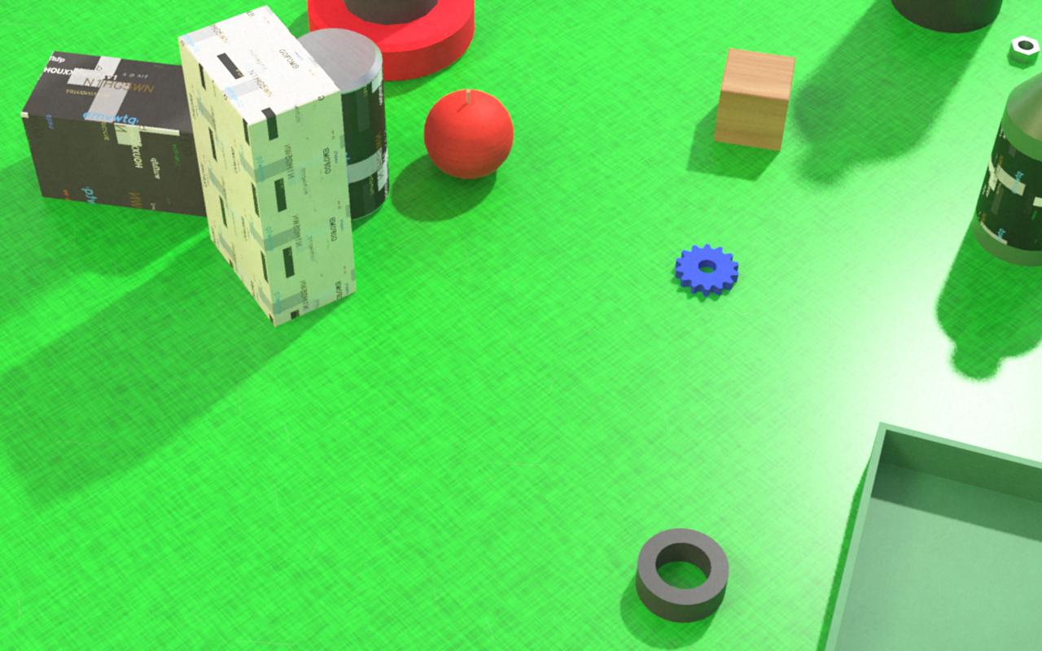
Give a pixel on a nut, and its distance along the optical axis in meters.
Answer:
(1024, 50), 1.332 meters

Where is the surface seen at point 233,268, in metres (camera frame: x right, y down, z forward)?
(-0.193, -0.038, 1.161)

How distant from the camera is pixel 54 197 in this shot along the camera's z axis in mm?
1204

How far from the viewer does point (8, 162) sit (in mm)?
1230

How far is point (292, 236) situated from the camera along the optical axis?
108.1 cm

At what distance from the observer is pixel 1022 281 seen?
3.829 ft

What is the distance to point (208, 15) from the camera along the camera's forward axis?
4.414 ft

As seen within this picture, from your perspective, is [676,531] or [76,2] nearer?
[676,531]

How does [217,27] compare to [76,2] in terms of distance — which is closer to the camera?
[217,27]

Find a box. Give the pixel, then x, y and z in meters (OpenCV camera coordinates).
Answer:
[271, 162], at (-0.148, -0.097, 1.029)

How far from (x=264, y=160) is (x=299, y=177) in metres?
0.03

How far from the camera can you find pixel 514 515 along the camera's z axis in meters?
1.03

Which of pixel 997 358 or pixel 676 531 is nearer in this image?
pixel 676 531

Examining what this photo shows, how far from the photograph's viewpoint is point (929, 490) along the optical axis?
3.427ft

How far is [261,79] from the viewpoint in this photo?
1.03 m

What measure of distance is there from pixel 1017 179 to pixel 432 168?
40.1 centimetres

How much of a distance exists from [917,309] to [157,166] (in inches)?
20.38

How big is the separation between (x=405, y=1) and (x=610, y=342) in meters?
0.32

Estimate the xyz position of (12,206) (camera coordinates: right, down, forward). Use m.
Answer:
(-0.353, -0.083, 1.200)
